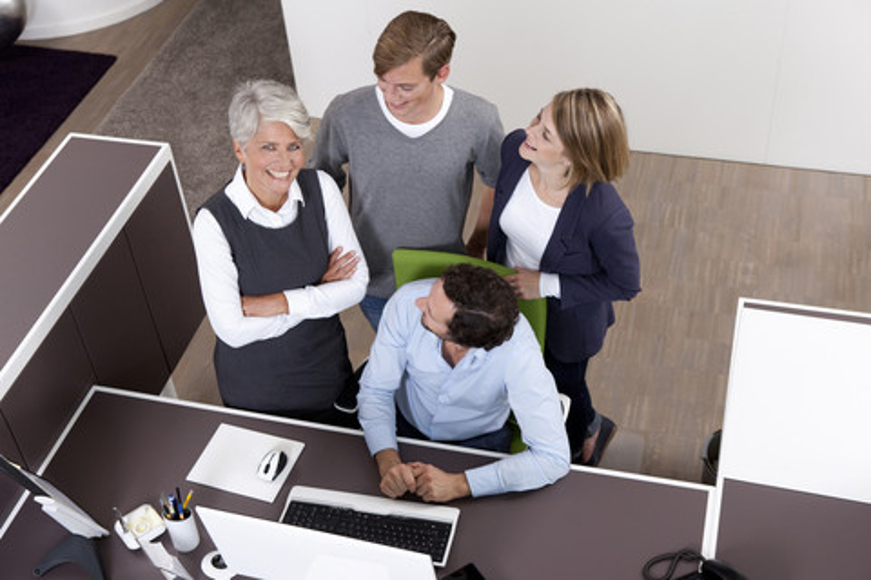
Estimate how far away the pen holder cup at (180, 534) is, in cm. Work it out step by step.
Edges: (179, 519), (188, 552)
Physical size ≈ 8.7 cm
Size in the image = √((188 − 179)² + (552 − 519)²) = 34 px
Focal length ≈ 1020 px
Distance = focal length × physical size ÷ size in the image = 1020 × 8.7 ÷ 34 = 261.0 cm
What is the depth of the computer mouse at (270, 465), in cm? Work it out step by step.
Edges: (283, 450), (262, 479)
Physical size ≈ 9.4 cm
Size in the image = √((283 − 262)² + (479 − 450)²) = 36 px
Distance = focal length × physical size ÷ size in the image = 1020 × 9.4 ÷ 36 = 266.3 cm
